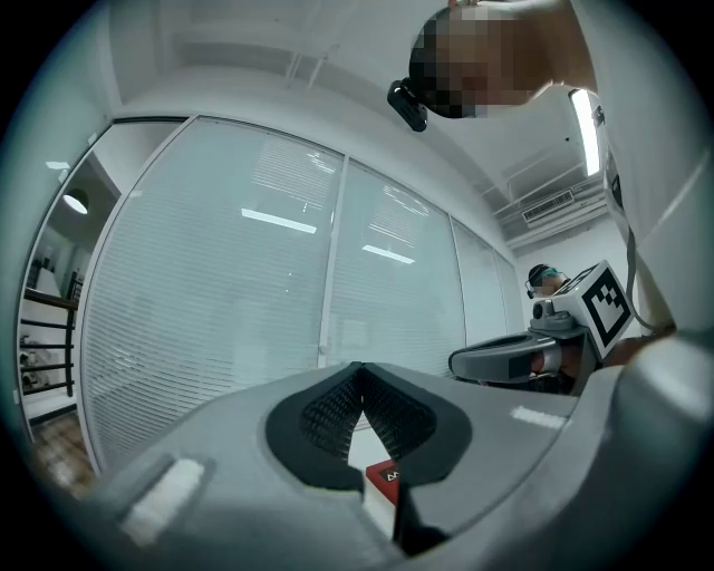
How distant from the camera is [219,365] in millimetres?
461

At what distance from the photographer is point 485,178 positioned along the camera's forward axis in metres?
1.930

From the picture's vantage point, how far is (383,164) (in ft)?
3.818

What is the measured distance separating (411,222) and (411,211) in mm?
110

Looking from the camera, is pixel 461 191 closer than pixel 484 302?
No

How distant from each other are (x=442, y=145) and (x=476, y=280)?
1.788 metres

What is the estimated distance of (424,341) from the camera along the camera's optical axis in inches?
36.31

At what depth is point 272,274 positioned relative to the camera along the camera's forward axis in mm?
638

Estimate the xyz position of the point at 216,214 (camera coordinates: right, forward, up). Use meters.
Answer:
(-0.611, 0.571, 0.296)

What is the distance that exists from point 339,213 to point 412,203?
2.170ft

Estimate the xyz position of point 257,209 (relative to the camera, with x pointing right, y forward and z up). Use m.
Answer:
(-0.461, 0.663, 0.337)

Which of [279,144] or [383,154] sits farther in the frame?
[383,154]

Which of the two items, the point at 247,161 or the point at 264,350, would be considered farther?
the point at 247,161

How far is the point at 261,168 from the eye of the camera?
28.04 inches

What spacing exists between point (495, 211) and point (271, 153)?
338.9cm

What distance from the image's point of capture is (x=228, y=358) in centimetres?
48.4

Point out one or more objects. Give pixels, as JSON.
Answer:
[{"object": "flat red book", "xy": [385, 477]}]

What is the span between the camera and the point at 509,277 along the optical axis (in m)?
2.013
